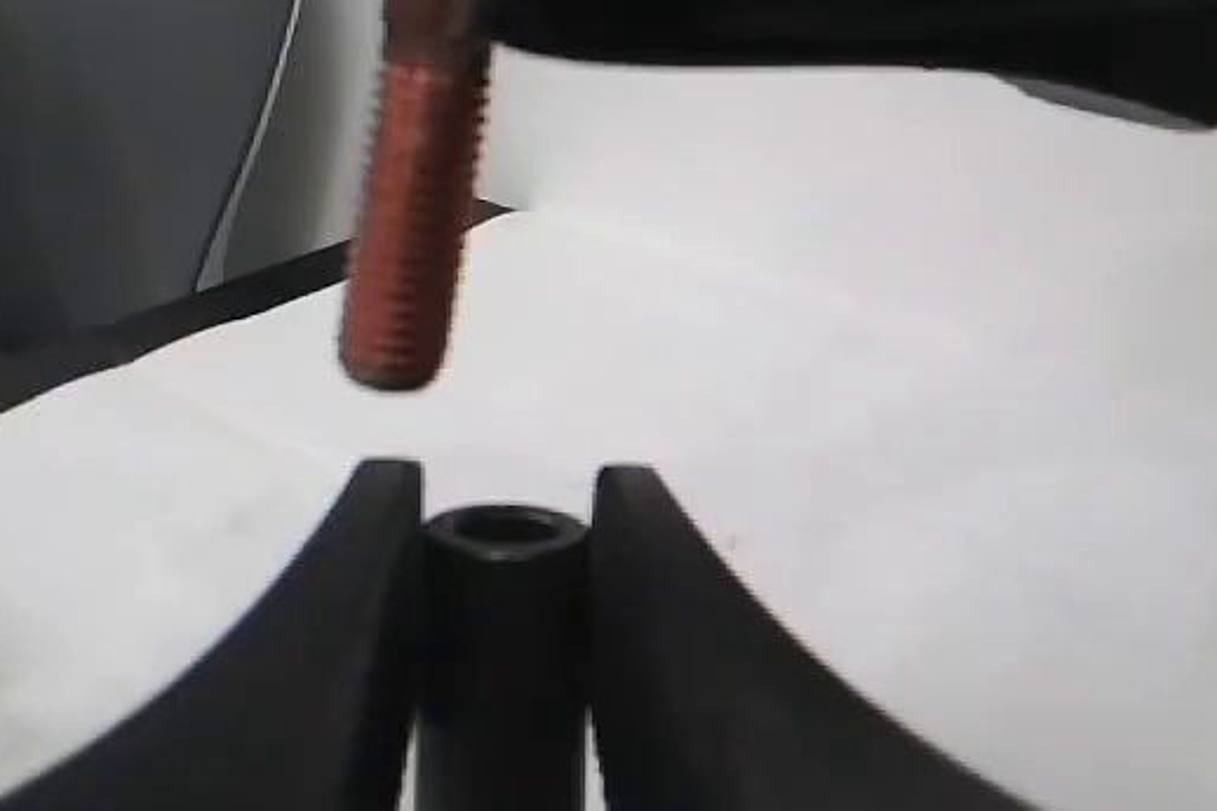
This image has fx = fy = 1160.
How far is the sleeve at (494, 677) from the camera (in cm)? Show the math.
Physical size ≈ 1.5 cm
Opposite edges: (421, 676), (583, 679)
Size in the image = √((583 - 421)² + (679 - 676)²) = 162 px
Distance = focal length · physical size / size in the image = 1160 · 1.5 / 162 = 10.7 cm
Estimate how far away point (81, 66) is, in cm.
108.4
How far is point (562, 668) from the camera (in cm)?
10.8
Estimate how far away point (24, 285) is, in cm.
115.2
